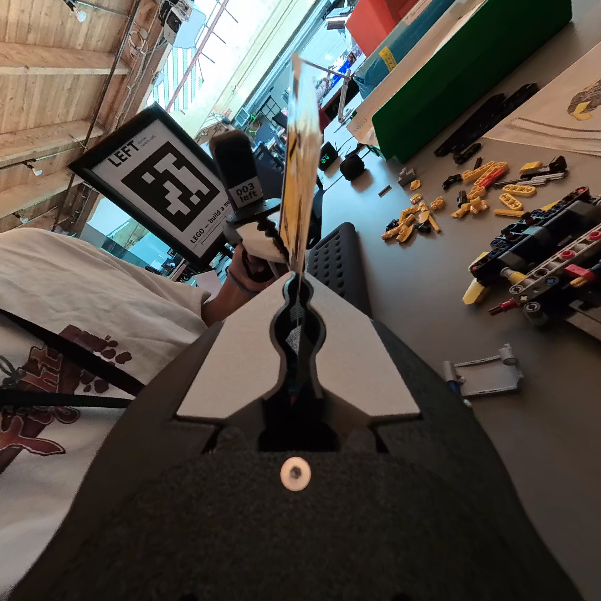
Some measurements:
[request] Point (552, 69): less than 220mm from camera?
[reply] No.
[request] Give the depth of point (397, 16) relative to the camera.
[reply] 961mm.
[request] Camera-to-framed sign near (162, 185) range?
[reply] 577mm.
